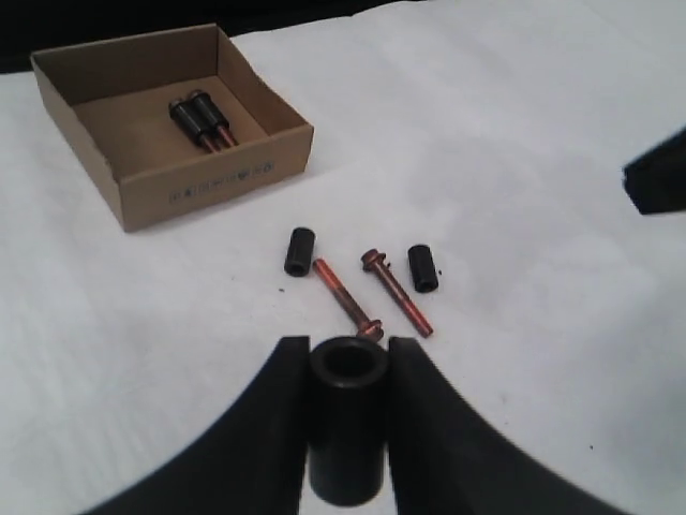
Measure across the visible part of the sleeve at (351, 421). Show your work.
True size ≈ 1.4 cm
Endpoints: (311, 421), (384, 422)
Apparent size = √((384 − 311)² + (422 − 421)²) = 73 px
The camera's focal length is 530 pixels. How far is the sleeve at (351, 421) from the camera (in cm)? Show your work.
Depth = focal length × true size / apparent size = 530 × 1.4 / 73 = 10.2 cm
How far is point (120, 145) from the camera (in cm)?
40.4
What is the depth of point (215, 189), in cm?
37.6
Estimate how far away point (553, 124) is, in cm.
56.5
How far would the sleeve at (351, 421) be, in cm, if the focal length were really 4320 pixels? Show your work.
Depth = focal length × true size / apparent size = 4320 × 1.4 / 73 = 82.8 cm
